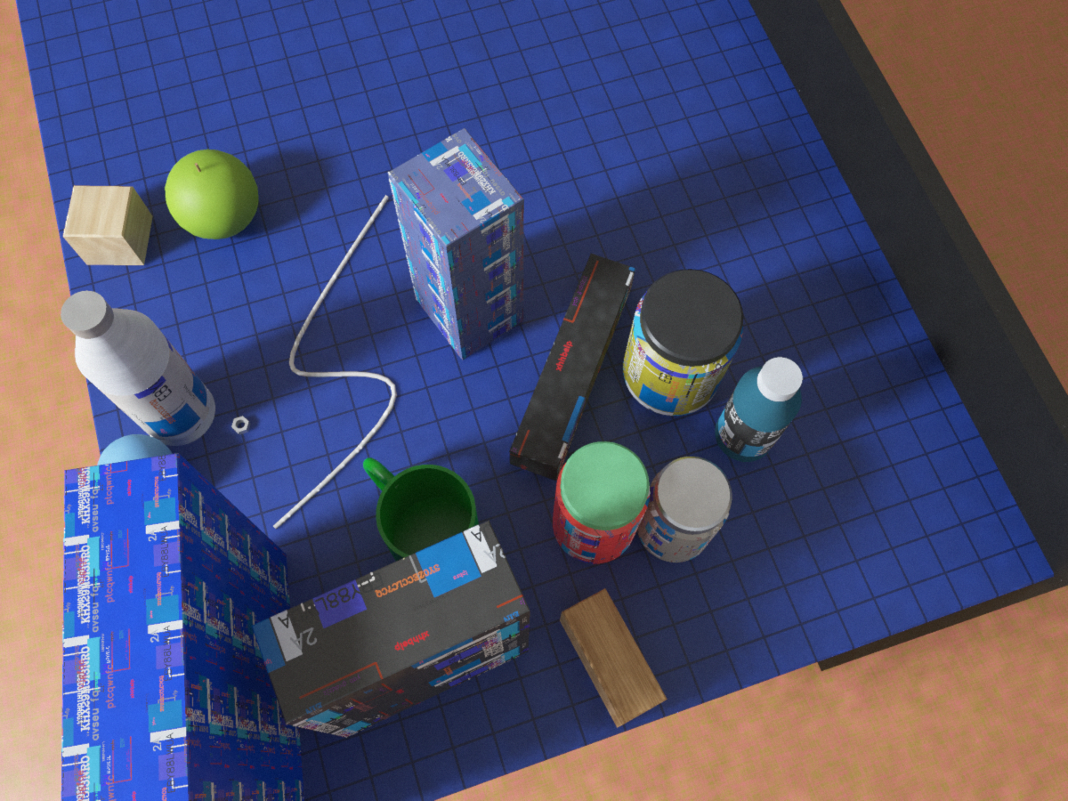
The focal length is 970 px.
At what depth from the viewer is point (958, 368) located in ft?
2.726

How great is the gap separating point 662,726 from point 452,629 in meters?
0.912

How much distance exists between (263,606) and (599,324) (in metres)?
0.354

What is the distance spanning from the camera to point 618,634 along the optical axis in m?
0.721

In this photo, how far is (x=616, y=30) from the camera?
98.4 cm

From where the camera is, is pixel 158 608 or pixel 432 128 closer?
pixel 158 608

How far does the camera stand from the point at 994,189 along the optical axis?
1.717 metres

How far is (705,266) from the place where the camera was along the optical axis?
0.886 meters

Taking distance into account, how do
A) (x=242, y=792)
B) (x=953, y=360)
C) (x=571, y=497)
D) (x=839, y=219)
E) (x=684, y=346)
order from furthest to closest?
1. (x=839, y=219)
2. (x=953, y=360)
3. (x=684, y=346)
4. (x=571, y=497)
5. (x=242, y=792)

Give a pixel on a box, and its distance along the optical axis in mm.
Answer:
[396,635], 563 mm

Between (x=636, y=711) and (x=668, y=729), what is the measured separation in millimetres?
732

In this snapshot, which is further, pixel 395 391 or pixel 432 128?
pixel 432 128

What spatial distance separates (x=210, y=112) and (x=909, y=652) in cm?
118.8

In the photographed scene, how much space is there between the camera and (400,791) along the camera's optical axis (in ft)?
2.368

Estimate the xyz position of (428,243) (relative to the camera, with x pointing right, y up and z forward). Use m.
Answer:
(-0.077, 0.115, 0.705)

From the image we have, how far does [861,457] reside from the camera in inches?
32.32

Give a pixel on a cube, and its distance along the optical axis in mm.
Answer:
(108, 225), 835 mm

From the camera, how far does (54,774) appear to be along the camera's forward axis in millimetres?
1349

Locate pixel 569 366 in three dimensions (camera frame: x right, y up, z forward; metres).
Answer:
(0.029, 0.029, 0.809)
